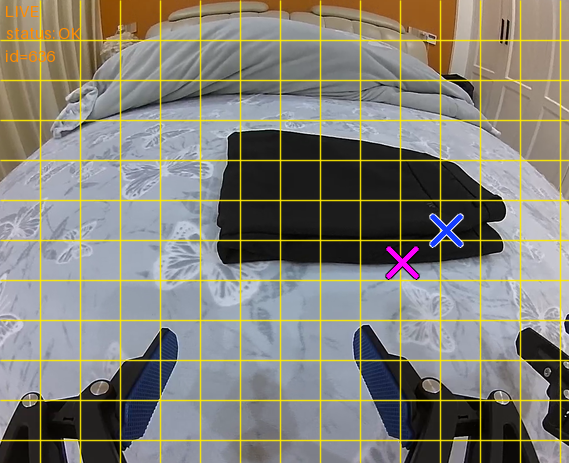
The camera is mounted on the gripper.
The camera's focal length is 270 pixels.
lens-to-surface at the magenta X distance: 0.237 m.
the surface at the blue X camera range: 0.244 m.
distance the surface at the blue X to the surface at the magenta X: 0.064 m.
